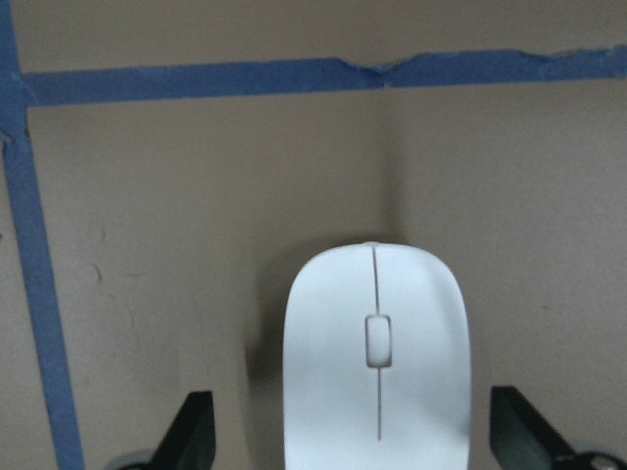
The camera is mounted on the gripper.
[request] Give the depth of the surface at (246, 310) relative to the camera. (in meters)
[reply] 0.157 meters or so.
[request] depth of the surface at (10, 182)
(in meters)
[reply] Estimated at 0.147 meters.
[request] How far away from the viewer does the surface at (322, 36) sit? (in meters)
[reply] Maybe 0.139 meters.
[request] Say the depth of the surface at (152, 450). (in meters)
[reply] It's about 0.167 meters away.
[request] How far is the surface at (228, 181) from me, looking through this camera? (in meters)
[reply] That's 0.148 meters.
[request] I'd like to know the distance between the surface at (322, 36) and the surface at (502, 110). (in meters)
[reply] About 0.061 meters, straight-line.
[request] For this image, determine the depth of the surface at (222, 108). (in meters)
[reply] Its depth is about 0.143 meters.
